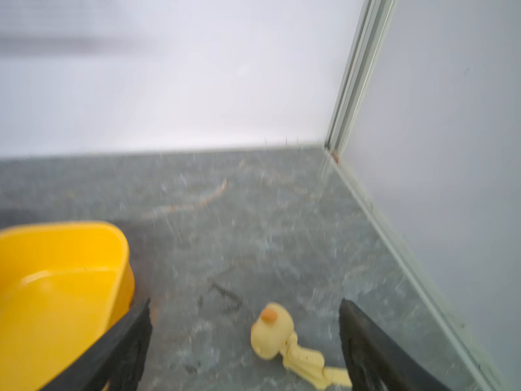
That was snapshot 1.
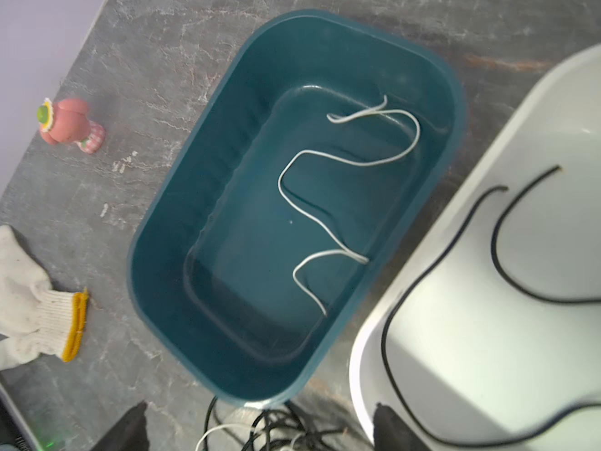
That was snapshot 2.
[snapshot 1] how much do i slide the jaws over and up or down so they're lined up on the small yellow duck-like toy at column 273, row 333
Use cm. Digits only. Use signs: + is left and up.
(-3, -11)
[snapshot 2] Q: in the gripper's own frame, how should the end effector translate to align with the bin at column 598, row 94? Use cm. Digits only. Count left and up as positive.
(-20, +8)
